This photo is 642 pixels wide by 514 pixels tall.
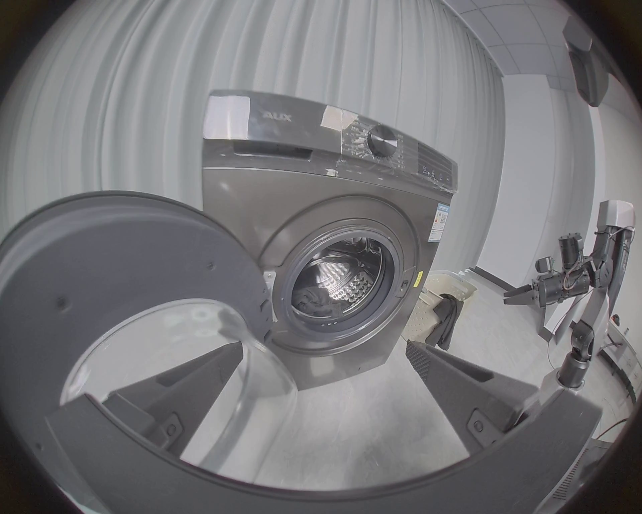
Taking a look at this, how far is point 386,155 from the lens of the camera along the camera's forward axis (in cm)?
27.7

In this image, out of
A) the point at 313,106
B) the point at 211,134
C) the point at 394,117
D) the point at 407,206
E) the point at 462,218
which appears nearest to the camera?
the point at 211,134

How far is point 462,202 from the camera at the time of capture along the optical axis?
130.2 centimetres

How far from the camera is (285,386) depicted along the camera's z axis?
8.32 inches

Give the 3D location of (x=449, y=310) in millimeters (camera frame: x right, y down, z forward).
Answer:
(558, 234, 629)

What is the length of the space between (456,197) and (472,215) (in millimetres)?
428

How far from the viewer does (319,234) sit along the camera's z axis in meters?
0.336

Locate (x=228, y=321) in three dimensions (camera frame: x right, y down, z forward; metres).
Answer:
(-0.115, 0.082, 0.195)

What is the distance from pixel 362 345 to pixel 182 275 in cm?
57.1

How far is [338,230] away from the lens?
34.1 centimetres

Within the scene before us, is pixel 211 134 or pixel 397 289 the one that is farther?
pixel 397 289

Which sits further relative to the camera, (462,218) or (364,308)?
(462,218)

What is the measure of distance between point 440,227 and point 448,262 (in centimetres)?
155.9

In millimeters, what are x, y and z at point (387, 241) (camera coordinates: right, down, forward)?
(159, -35, 395)

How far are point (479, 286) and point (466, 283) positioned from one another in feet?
4.022

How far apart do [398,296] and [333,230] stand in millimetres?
324

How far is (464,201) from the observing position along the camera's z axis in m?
1.305

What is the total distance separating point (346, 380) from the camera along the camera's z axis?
63.1cm

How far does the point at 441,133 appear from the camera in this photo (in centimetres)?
91.3

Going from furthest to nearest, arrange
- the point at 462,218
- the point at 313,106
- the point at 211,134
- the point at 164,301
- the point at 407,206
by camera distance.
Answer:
the point at 462,218 → the point at 407,206 → the point at 313,106 → the point at 211,134 → the point at 164,301

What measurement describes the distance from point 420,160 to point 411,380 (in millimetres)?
861

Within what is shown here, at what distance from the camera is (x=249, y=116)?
0.655 ft
